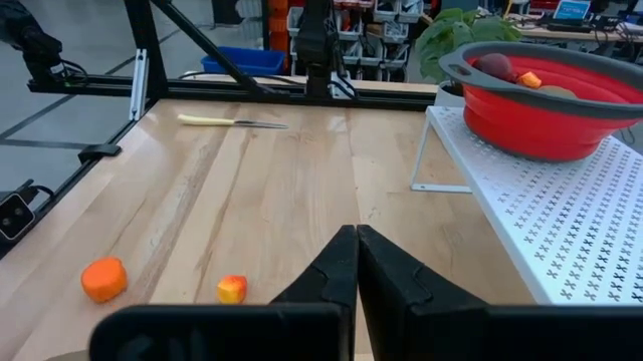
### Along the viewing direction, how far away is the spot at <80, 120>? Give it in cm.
approximately 230.5 centimeters

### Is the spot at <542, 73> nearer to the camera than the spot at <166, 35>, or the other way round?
the spot at <542, 73>

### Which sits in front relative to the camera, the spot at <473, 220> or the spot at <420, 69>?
the spot at <473, 220>

